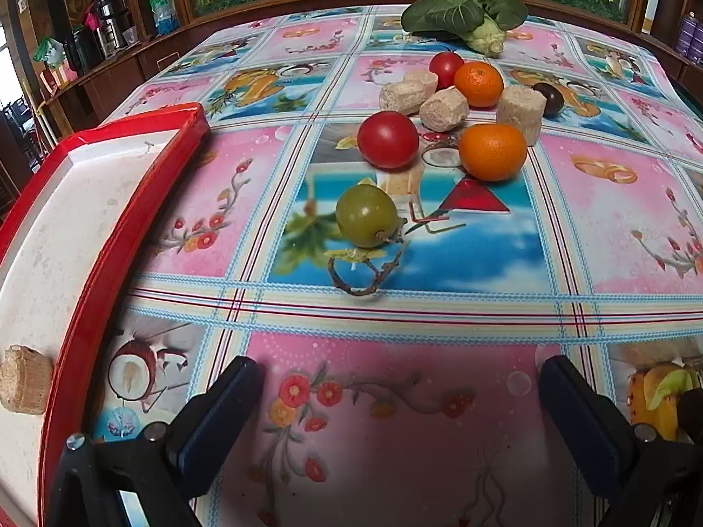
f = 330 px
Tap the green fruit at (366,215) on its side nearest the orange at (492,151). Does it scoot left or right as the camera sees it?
left
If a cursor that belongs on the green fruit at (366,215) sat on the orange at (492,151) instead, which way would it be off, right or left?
right
